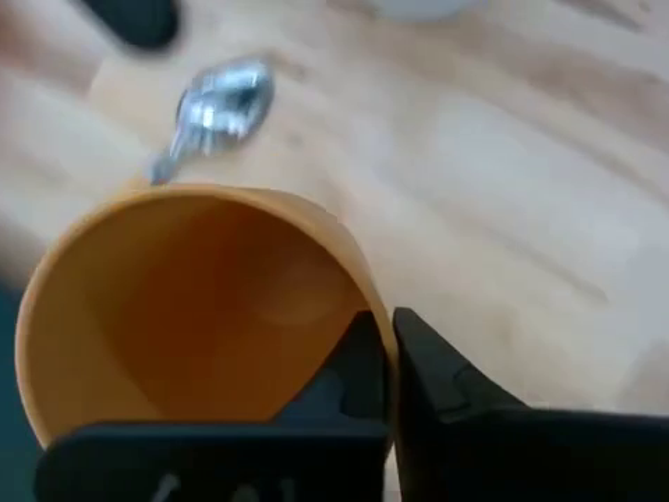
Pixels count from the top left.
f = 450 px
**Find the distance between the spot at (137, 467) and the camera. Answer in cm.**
About 3.5 centimetres.

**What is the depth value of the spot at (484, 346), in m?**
Roughly 0.258 metres from the viewpoint.

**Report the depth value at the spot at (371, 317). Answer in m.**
It's about 0.100 metres away.

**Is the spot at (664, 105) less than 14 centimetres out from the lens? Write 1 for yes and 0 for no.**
0

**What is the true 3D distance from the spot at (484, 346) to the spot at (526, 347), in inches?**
I get 0.9 inches.

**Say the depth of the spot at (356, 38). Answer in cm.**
26.3 centimetres or so.

